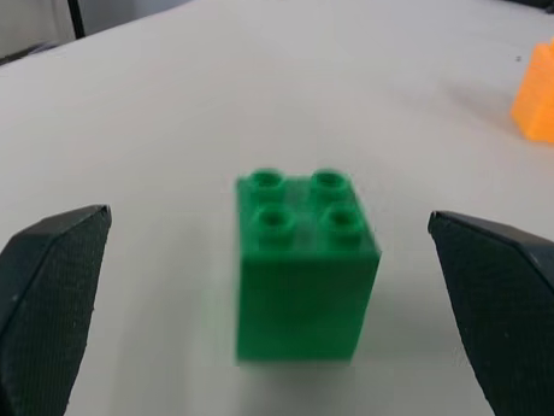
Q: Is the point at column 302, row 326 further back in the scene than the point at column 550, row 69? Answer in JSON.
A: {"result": false}
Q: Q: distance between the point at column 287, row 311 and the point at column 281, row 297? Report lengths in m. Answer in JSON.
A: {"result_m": 0.005}
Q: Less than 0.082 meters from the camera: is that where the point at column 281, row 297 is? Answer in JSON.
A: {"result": false}
